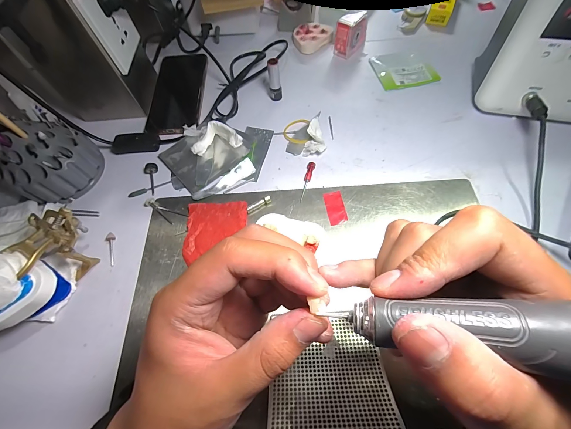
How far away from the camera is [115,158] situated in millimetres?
371

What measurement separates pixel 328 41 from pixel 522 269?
47.8 centimetres

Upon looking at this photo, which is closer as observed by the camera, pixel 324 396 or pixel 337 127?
pixel 324 396

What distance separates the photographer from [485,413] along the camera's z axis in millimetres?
77

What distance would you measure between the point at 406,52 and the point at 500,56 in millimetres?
154

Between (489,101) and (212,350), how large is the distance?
433 mm

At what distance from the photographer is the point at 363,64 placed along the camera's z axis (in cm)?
43.1

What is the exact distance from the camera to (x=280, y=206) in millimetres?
321

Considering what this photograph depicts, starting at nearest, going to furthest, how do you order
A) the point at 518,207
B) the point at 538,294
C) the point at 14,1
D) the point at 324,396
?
the point at 538,294
the point at 324,396
the point at 14,1
the point at 518,207

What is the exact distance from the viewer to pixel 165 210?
32.6cm

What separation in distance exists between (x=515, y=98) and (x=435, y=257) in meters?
0.362

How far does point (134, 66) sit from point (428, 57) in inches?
18.01

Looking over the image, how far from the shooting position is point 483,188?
317 mm

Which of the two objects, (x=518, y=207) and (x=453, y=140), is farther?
(x=453, y=140)

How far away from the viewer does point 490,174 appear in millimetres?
324

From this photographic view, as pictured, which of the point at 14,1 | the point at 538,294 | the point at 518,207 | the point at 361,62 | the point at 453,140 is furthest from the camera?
the point at 361,62

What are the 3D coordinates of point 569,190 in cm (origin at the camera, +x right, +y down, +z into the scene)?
(33.6, -2.8, 30.7)

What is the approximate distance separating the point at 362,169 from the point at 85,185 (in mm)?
365

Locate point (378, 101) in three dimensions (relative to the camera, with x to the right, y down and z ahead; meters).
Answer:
(0.140, -0.171, 0.392)

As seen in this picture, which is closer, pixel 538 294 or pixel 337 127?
pixel 538 294

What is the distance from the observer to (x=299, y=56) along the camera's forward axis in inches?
17.61

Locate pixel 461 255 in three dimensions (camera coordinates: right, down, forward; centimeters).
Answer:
(6.8, 1.6, 10.0)

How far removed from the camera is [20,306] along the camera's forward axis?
0.236m
